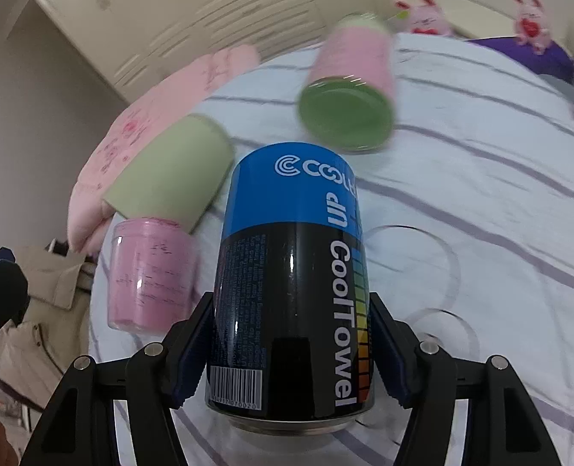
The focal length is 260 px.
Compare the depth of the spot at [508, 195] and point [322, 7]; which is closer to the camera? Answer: the spot at [508, 195]
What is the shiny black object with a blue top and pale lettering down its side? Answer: A labelled cylinder, like a battery or can
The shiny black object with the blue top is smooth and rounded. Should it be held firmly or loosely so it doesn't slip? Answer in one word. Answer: Firmly
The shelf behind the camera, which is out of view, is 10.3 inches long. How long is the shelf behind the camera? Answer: 10.3 inches
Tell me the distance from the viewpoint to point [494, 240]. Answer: 112 mm
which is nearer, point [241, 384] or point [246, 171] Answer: point [241, 384]
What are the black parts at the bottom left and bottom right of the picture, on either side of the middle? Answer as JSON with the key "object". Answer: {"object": "gripper fingers"}
